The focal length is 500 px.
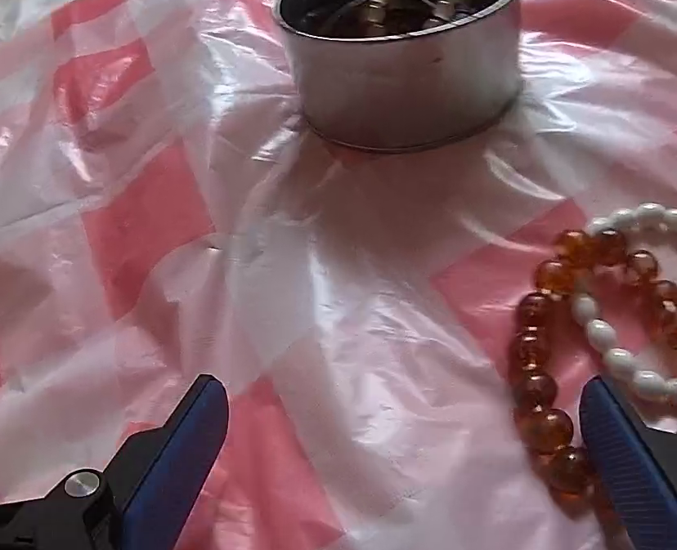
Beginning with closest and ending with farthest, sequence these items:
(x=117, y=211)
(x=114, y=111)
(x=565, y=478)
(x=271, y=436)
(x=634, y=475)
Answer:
(x=634, y=475)
(x=565, y=478)
(x=271, y=436)
(x=117, y=211)
(x=114, y=111)

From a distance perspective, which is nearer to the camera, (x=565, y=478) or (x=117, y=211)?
(x=565, y=478)

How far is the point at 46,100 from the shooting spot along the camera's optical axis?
8.79 inches

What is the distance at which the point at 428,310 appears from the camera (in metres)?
0.14

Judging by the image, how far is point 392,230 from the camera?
0.523 feet

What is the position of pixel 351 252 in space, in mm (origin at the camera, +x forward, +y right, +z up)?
(158, 4, 7)

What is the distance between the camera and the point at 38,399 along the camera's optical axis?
0.500ft

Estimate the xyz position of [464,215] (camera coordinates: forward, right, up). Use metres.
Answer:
(0.157, 0.040, 0.019)

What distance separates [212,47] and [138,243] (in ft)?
0.36

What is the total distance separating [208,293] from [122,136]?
0.09m

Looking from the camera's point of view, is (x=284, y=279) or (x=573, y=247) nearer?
(x=573, y=247)

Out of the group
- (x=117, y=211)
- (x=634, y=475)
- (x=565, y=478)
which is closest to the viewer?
(x=634, y=475)

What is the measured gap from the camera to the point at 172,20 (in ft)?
0.80

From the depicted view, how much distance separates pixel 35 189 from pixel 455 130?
7.06 inches

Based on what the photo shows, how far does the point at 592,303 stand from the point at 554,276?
1.3 centimetres

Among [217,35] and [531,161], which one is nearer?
[531,161]

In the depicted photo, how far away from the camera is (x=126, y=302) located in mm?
165

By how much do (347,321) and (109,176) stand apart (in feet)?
0.40

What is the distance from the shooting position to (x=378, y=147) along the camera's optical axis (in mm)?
182

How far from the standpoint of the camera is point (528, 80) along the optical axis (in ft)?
0.61

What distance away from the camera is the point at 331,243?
0.16 metres

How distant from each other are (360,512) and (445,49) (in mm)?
137

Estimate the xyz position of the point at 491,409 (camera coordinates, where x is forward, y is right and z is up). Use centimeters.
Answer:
(12.1, 3.8, -3.4)
